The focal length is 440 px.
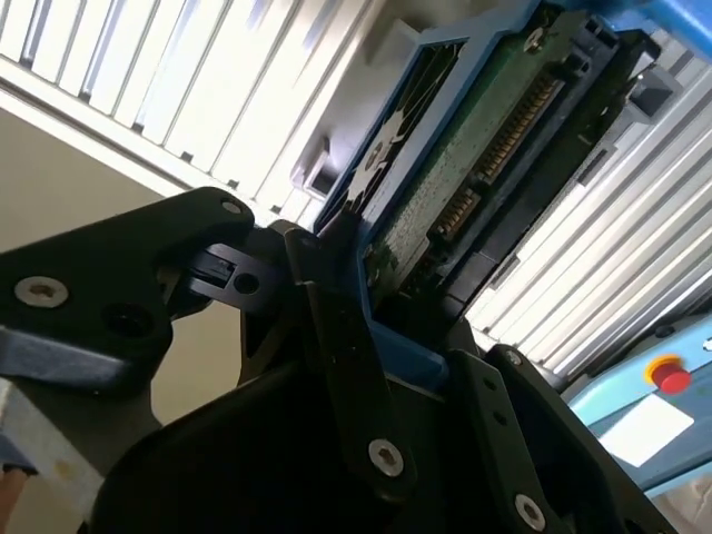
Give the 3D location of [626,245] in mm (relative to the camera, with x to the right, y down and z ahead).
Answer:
(246, -17, 395)

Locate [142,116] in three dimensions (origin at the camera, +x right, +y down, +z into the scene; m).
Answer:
(-0.161, -0.113, 0.334)

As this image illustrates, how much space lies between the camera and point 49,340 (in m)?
0.060

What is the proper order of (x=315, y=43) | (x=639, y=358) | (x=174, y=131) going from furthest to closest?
(x=639, y=358) → (x=174, y=131) → (x=315, y=43)

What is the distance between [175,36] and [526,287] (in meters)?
0.358

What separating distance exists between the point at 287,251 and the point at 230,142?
0.851 ft

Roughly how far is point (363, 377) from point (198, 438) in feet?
0.097

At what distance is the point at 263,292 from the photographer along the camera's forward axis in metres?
0.110

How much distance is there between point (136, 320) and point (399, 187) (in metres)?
0.086

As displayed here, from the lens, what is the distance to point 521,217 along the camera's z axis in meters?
0.107

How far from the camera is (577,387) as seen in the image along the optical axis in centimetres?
44.3

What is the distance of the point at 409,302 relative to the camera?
0.116 metres

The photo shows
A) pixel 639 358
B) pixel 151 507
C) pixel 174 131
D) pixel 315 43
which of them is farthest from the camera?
pixel 639 358

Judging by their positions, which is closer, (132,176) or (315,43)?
(315,43)

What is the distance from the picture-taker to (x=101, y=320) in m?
0.067

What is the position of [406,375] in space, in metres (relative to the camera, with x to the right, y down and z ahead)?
(0.013, 0.027, 0.109)

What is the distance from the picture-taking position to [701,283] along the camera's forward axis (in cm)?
41.7

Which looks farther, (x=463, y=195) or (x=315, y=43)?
(x=315, y=43)

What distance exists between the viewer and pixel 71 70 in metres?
0.317

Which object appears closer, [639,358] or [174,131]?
[174,131]

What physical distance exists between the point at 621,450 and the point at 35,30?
65.5cm

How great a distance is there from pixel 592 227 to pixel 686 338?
0.143 m

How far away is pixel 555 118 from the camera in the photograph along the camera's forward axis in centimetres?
10.0
